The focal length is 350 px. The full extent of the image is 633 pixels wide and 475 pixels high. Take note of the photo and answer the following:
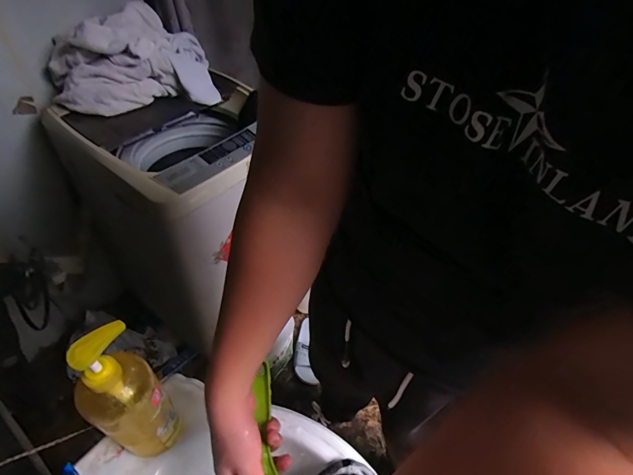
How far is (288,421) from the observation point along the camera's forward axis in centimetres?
54.7

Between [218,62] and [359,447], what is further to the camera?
[218,62]

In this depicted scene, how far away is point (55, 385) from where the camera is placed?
3.959 ft

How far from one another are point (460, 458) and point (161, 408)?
362mm

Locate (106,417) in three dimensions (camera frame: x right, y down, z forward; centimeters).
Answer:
(-23.5, 20.0, 37.5)

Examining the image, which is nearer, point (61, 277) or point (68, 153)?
point (61, 277)

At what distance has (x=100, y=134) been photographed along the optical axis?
83.1 cm

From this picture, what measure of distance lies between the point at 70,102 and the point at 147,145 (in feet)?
0.677

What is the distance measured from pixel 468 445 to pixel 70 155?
1.137m

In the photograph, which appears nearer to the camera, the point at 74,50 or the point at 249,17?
the point at 74,50

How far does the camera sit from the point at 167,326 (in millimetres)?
1344

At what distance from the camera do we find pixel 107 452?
0.501 m

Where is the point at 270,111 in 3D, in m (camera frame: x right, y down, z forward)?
(-0.039, -0.104, 0.298)

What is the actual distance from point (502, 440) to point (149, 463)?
19.40 inches

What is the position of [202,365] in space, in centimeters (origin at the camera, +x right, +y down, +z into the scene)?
(-42.3, 47.7, 127.0)

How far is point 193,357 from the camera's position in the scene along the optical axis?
1298mm

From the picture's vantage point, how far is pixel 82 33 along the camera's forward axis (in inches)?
31.23

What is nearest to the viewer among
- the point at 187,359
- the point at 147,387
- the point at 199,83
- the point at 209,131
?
the point at 147,387

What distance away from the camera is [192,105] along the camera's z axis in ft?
3.109

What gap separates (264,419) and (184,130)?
0.904m

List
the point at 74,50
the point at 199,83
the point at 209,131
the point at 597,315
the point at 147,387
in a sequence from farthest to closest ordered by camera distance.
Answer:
the point at 209,131
the point at 199,83
the point at 74,50
the point at 147,387
the point at 597,315

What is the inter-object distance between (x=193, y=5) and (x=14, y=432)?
55.07 inches

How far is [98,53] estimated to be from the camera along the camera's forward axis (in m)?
0.837
